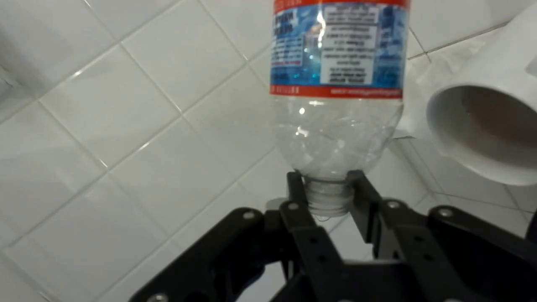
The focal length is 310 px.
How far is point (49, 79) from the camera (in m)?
0.345
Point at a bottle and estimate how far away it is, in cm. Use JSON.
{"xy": [340, 37], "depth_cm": 12.6}
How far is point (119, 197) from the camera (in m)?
0.368
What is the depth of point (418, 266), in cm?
8.5
